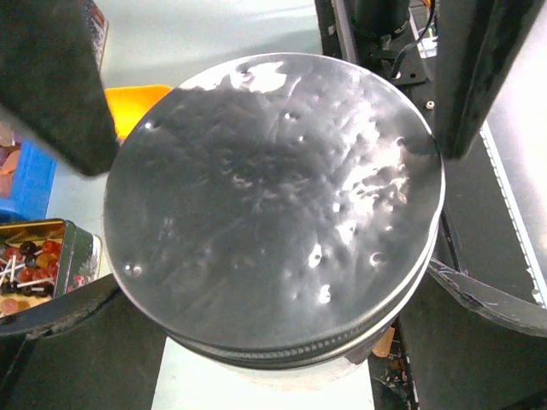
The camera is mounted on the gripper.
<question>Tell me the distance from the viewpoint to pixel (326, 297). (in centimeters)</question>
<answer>approximately 7.2 cm</answer>
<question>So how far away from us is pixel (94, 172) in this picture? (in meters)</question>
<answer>approximately 0.101 m</answer>
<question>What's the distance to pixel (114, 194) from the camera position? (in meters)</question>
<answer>approximately 0.091 m</answer>
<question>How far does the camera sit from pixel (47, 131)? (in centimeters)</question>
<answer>approximately 8.7 cm</answer>
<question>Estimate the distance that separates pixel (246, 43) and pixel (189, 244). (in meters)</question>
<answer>approximately 0.450 m</answer>
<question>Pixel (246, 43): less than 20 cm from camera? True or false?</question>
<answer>false</answer>
